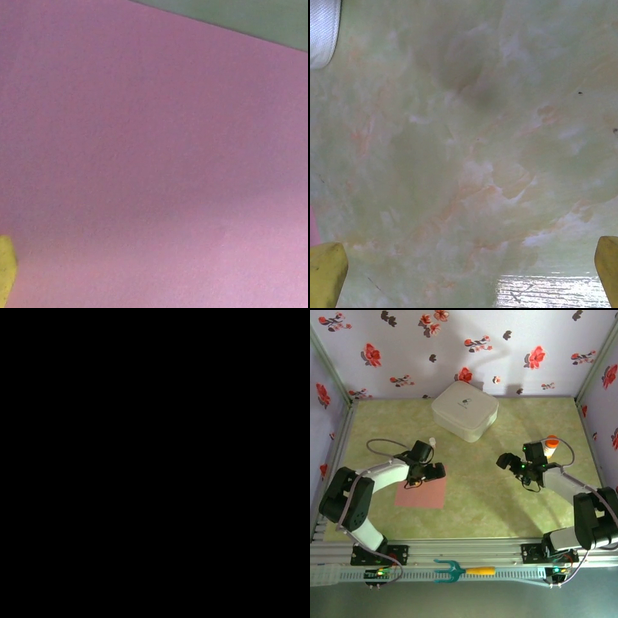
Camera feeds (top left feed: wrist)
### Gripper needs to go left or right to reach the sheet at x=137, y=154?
Looks like left.

